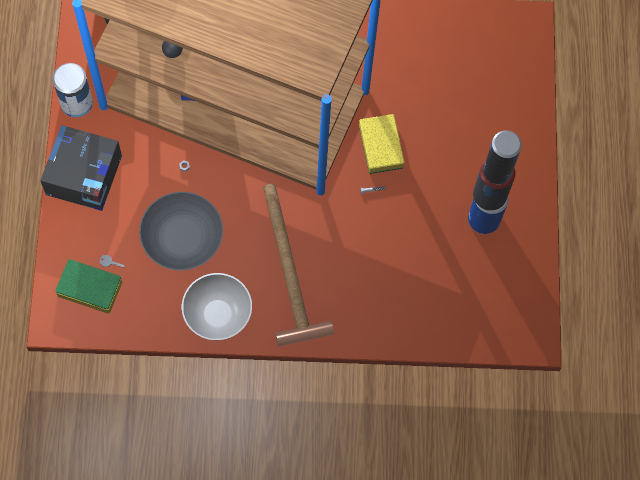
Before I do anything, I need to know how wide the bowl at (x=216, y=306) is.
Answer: 0.4 feet
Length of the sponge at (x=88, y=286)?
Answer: 0.4 feet
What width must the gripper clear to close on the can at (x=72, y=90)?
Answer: 0.2 feet
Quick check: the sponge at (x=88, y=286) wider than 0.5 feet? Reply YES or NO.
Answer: NO
